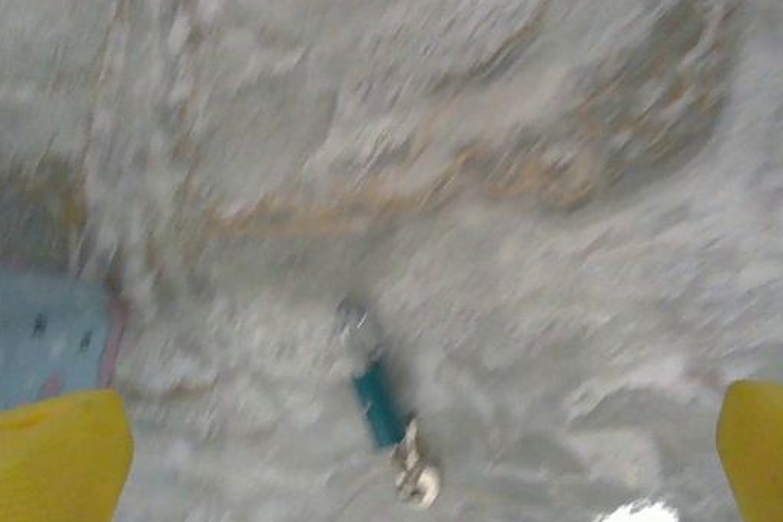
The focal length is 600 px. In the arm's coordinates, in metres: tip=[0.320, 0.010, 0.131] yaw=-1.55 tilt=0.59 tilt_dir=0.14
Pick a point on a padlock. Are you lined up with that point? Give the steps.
Padlock: pixel (377, 408)
Where the gripper would land: (449, 338)
Gap right in the picture ≈ -0.025 m
Gap up in the picture ≈ -0.022 m
Picture right, in the arm's axes = (cos(yaw), sin(yaw)) = (cos(-1.55), sin(-1.55)) = (0.021, -1.000)
Picture up, in the arm's axes = (-sin(yaw), cos(yaw)) = (1.000, 0.021)
Move = gap right × picture right + gap up × picture up = -0.025 × (0.021, -1.000) + (-0.022) × (1.000, 0.021) = (-0.023, 0.025) m
Goal = tip + move = (0.320, 0.010) + (-0.023, 0.025) = (0.297, 0.035) m
Length of the move = √((-0.023)² + 0.025²) = 0.034 m
Lined up (within 0.02 m)? 0.034 ≥ 0.02, so no
